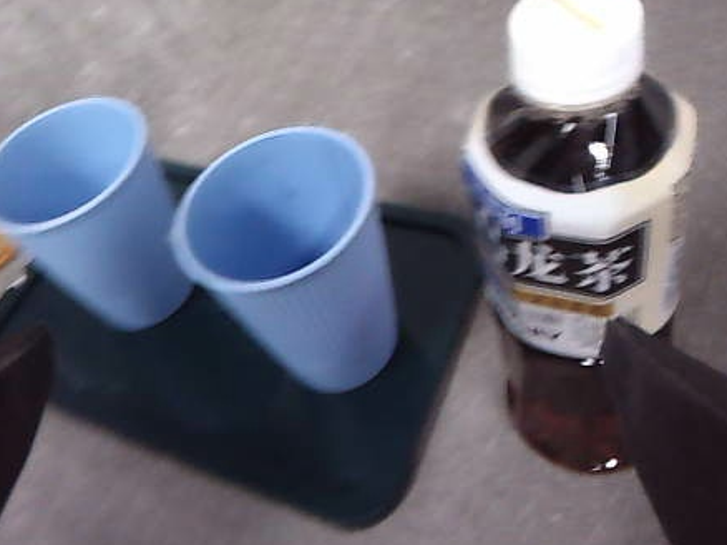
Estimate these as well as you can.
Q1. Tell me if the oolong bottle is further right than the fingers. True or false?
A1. true

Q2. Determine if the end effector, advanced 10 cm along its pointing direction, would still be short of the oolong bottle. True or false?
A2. false

